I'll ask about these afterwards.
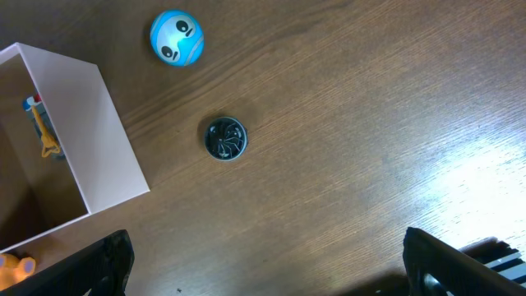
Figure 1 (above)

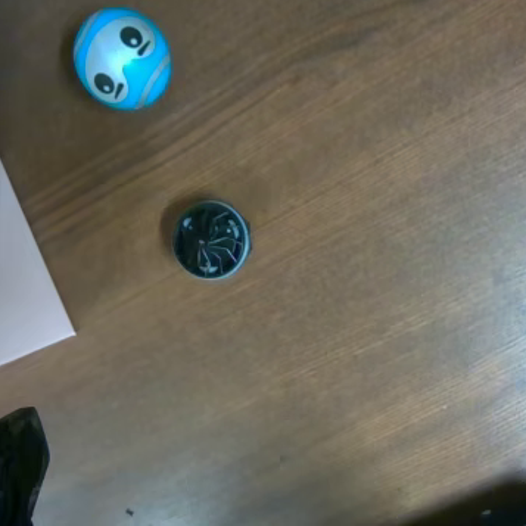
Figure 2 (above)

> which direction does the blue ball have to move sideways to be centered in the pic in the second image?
right
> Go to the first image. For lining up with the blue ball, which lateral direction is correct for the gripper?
left
